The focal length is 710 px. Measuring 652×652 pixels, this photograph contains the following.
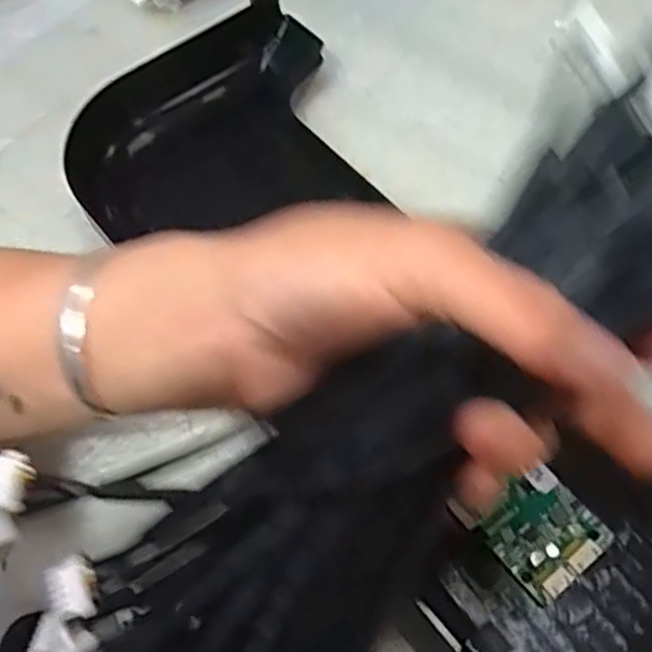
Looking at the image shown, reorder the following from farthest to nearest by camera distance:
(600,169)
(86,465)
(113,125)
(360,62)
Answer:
1. (360,62)
2. (113,125)
3. (86,465)
4. (600,169)

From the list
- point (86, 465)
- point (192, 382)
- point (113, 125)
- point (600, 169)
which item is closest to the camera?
point (600, 169)

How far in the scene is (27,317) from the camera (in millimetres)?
233

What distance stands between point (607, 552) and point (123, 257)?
0.242 m

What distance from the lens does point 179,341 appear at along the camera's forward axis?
0.203 m

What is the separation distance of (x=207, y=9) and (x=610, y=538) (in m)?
0.455

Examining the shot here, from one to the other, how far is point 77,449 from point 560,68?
28.6 centimetres

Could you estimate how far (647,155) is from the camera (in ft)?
0.594

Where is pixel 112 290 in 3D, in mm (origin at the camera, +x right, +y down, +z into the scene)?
(-66, -11, 223)

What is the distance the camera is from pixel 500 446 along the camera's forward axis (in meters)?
0.178

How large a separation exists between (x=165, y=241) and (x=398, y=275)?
83 mm

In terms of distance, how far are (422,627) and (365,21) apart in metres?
0.402

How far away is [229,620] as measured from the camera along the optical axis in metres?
0.185

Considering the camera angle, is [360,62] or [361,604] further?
[360,62]

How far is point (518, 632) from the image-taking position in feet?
1.000

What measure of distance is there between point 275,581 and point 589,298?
0.109m

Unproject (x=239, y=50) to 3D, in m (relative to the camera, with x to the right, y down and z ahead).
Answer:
(-0.056, -0.178, 0.471)

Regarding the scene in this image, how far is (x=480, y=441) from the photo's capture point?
0.175m

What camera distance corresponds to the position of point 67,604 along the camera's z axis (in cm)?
20.7

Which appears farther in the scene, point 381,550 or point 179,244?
point 179,244

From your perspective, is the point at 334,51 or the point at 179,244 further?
the point at 334,51

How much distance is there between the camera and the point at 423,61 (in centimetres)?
48.8

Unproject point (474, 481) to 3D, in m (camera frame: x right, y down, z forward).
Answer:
(0.038, 0.040, 0.180)
